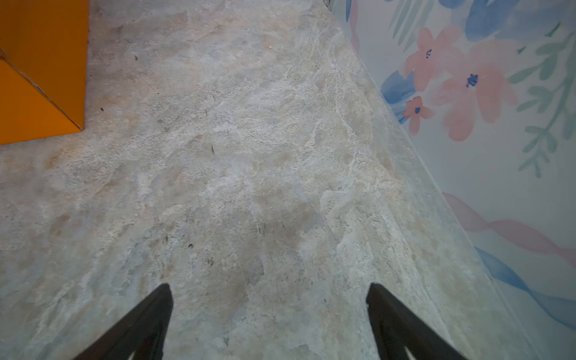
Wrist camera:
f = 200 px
<question>Should the end effector go left or right so it's aligned with the top orange box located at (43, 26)? Tell me briefly.</question>
<answer>The top orange box lies to the gripper's left.</answer>
<question>Along the tool's pointing axis, how far past the tip is the top orange box? Use a full sentence.</question>
<answer>The along-axis distance from the fingertips to the top orange box works out to 6.1in.</answer>
